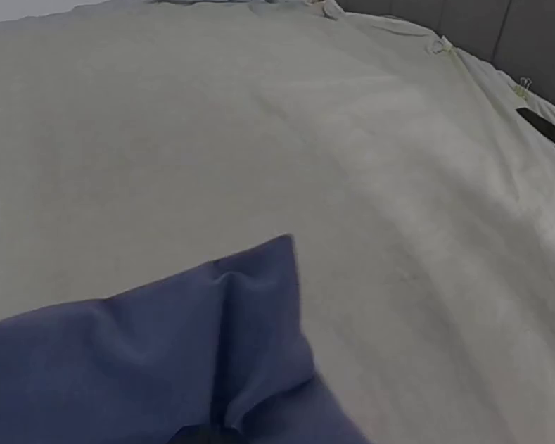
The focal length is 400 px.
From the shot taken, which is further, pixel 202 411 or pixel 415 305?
pixel 415 305

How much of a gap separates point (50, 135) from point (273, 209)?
0.194 meters

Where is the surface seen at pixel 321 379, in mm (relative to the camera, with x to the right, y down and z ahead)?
(20, 66, 161)

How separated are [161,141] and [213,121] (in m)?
0.059

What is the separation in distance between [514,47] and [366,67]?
0.353m

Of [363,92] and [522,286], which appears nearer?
[522,286]

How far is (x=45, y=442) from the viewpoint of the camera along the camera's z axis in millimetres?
107

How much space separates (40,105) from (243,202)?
23.3 cm

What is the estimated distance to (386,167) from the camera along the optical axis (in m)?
0.338

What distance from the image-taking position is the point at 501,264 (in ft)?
0.883

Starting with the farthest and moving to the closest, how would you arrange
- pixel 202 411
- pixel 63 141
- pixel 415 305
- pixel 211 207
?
pixel 63 141 → pixel 211 207 → pixel 415 305 → pixel 202 411

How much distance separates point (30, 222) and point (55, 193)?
32mm

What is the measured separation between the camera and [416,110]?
1.519 ft

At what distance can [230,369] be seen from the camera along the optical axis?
0.144 metres

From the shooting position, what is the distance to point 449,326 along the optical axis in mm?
212

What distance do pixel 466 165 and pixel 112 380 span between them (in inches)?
14.77

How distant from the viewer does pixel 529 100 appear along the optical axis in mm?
609

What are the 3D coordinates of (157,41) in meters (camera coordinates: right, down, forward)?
(-0.166, -0.267, 0.529)

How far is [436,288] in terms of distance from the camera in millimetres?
234

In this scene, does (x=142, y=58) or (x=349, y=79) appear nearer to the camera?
(x=142, y=58)

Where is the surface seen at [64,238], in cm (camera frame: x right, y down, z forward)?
(-12.1, 0.8, 20.5)

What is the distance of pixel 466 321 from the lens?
0.218 m

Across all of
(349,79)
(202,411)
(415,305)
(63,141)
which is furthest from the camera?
(349,79)
